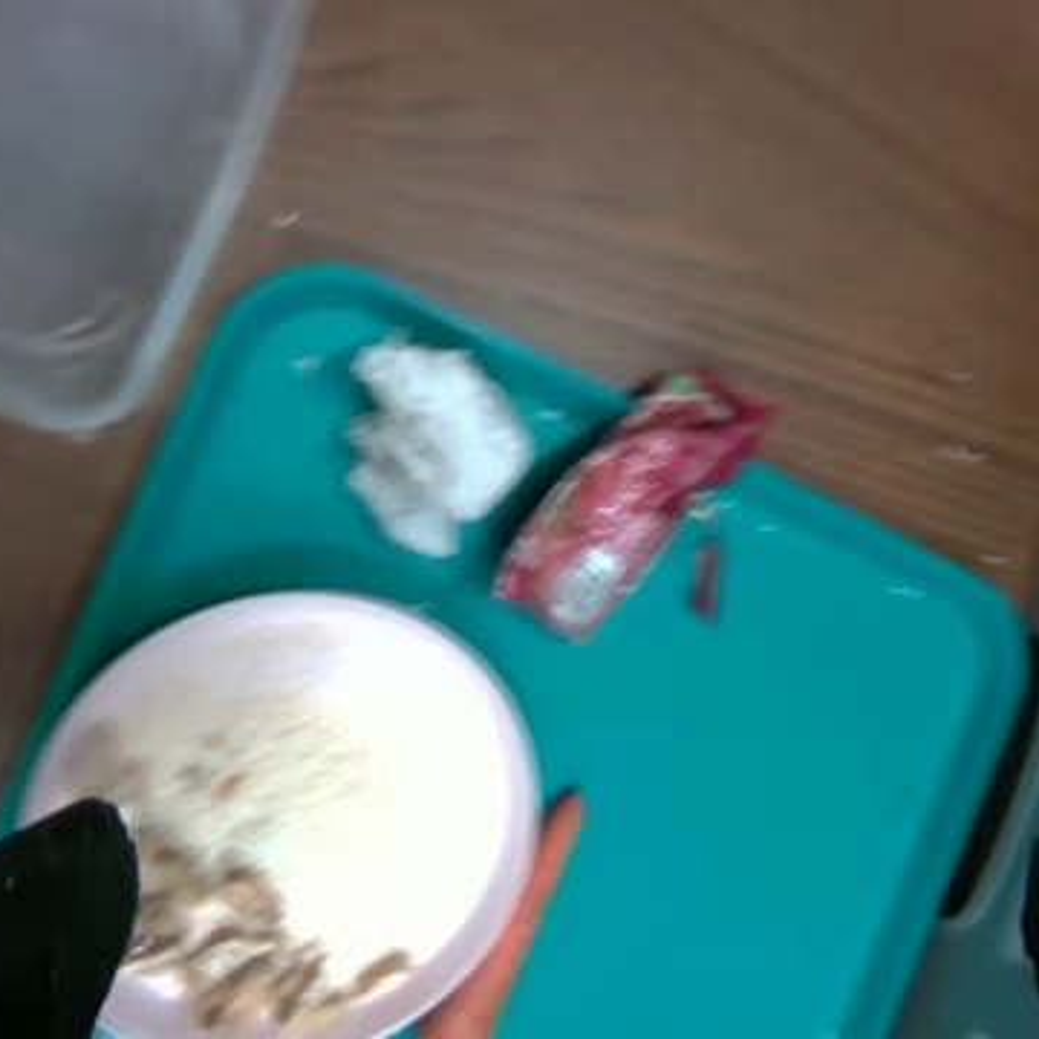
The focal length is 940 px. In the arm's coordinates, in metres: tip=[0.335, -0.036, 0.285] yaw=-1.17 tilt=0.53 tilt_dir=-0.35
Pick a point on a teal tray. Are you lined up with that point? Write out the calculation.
Teal tray: pixel (774, 737)
Spot straight below the gripper: (302, 554)
Offset right in the image ≈ 0.212 m
Offset up in the image ≈ -0.093 m
Image right, in the arm's axes = (cos(yaw), sin(yaw)) = (cos(-1.17), sin(-1.17)) = (0.390, -0.921)
Image up, in the arm's axes = (-sin(yaw), cos(yaw)) = (0.921, 0.390)
Move = offset right * image right + offset up * image up = 0.212 * (0.390, -0.921) + (-0.093) * (0.921, 0.390) = (-0.003, -0.232) m
New position = tip + move = (0.335, -0.036) + (-0.003, -0.232) = (0.332, -0.268) m
Distance to move = sqrt((-0.003)^2 + (-0.232)^2) = 0.232 m
Lined up (within 0.02 m)? 0.232 >= 0.02, so no
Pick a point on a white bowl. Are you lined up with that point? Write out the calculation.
White bowl: pixel (160, 650)
Spot straight below the gripper: (302, 554)
Offset right in the image ≈ -0.050 m
Offset up in the image ≈ -0.032 m
Image right, in the arm's axes = (cos(yaw), sin(yaw)) = (cos(-1.17), sin(-1.17)) = (0.390, -0.921)
Image up, in the arm's axes = (-sin(yaw), cos(yaw)) = (0.921, 0.390)
Move = offset right * image right + offset up * image up = -0.050 * (0.390, -0.921) + (-0.032) * (0.921, 0.390) = (-0.049, 0.034) m
New position = tip + move = (0.335, -0.036) + (-0.049, 0.034) = (0.286, -0.002) m
Distance to move = sqrt((-0.049)^2 + 0.034^2) = 0.060 m
Lined up (within 0.02 m)? 0.060 >= 0.02, so no
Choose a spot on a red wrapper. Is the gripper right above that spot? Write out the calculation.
Red wrapper: pixel (590, 544)
Spot straight below the gripper: (302, 554)
Offset right in the image ≈ 0.111 m
Offset up in the image ≈ 0.003 m
Image right, in the arm's axes = (cos(yaw), sin(yaw)) = (cos(-1.17), sin(-1.17)) = (0.390, -0.921)
Image up, in the arm's axes = (-sin(yaw), cos(yaw)) = (0.921, 0.390)
Move = offset right * image right + offset up * image up = 0.111 * (0.390, -0.921) + 0.003 * (0.921, 0.390) = (0.046, -0.101) m
New position = tip + move = (0.335, -0.036) + (0.046, -0.101) = (0.381, -0.137) m
Distance to move = sqrt(0.046^2 + (-0.101)^2) = 0.111 m
Lined up (within 0.02 m)? 0.111 >= 0.02, so no
